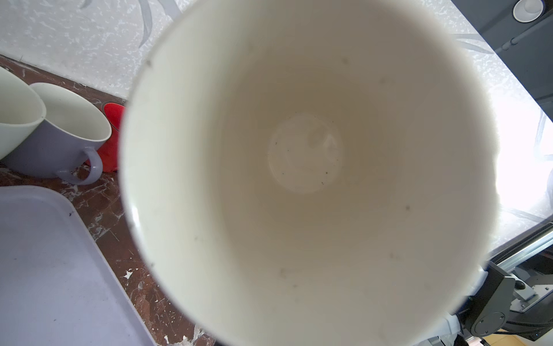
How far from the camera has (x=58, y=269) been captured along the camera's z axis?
0.219 m

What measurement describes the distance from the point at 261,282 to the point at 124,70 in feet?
2.148

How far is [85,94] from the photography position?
0.419 meters

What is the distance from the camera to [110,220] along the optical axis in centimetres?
30.4

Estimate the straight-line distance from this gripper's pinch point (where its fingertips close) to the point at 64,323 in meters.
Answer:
0.258

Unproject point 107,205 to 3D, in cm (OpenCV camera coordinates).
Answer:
(-27.3, 5.0, 31.4)

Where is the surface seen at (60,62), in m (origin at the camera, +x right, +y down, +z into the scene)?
(-0.452, -0.215, 0.407)

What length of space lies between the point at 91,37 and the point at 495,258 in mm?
1190

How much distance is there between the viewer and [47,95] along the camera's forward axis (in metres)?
0.253

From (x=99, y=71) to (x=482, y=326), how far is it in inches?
35.33

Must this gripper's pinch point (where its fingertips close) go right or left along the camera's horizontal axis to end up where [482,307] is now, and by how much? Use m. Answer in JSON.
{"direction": "right", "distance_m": 0.318}

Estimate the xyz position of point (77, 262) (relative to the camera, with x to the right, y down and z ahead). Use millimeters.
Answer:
(-242, 103, 237)

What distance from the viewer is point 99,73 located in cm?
47.5

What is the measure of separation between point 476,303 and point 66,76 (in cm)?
88.2

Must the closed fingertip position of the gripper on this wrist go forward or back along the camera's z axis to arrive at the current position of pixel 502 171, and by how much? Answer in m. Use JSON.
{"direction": "back", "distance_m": 0.040}

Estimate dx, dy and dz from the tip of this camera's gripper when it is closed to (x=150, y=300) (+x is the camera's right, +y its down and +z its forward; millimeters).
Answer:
(-181, 124, 188)

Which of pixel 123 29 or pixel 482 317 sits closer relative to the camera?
pixel 482 317

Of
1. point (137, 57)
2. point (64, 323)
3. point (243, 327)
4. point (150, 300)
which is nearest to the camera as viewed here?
point (243, 327)

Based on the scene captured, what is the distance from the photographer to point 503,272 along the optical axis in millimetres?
285

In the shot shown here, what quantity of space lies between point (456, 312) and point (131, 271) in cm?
52.4

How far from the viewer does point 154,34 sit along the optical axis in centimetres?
49.1

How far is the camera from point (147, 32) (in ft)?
1.563

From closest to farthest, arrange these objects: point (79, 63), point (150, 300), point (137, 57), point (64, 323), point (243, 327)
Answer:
point (243, 327), point (64, 323), point (150, 300), point (79, 63), point (137, 57)

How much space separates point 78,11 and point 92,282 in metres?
0.456

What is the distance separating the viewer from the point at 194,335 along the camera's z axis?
12.03 inches

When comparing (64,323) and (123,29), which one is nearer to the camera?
(64,323)
